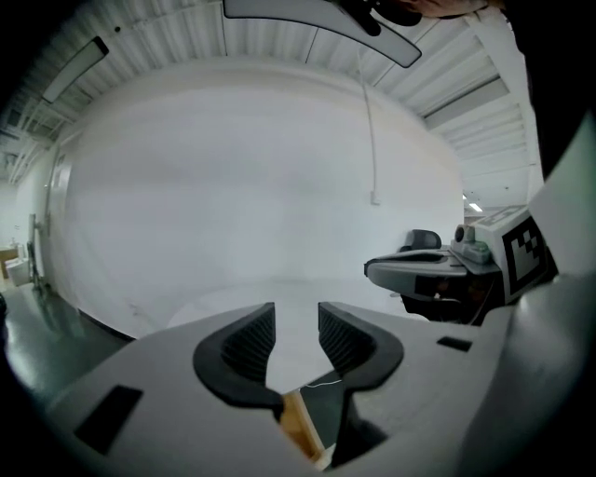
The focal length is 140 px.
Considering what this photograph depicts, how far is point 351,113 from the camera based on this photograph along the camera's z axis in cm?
85.7

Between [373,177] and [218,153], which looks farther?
[373,177]

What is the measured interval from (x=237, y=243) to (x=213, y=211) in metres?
0.226

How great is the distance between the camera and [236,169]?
2.360 ft

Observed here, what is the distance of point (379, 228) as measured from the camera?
92.5 centimetres

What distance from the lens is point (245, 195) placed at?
739 millimetres

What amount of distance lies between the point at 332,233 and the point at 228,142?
851 mm

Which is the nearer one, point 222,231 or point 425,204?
point 222,231

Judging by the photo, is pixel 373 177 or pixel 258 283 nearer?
pixel 258 283

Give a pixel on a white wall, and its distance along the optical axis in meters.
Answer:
[232, 205], 0.725 meters

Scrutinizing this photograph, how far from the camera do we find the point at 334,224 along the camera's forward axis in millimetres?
852

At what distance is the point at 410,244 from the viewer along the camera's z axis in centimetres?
100.0

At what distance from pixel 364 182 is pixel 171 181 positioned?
4.074 ft

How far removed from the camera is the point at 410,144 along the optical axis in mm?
997

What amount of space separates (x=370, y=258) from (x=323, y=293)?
0.425 metres

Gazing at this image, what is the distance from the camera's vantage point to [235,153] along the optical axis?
712 mm

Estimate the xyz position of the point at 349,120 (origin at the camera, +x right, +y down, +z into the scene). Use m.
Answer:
(0.392, -0.873, 0.854)

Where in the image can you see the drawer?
(300, 427)

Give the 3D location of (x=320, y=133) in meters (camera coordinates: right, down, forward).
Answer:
(0.152, -0.681, 0.812)
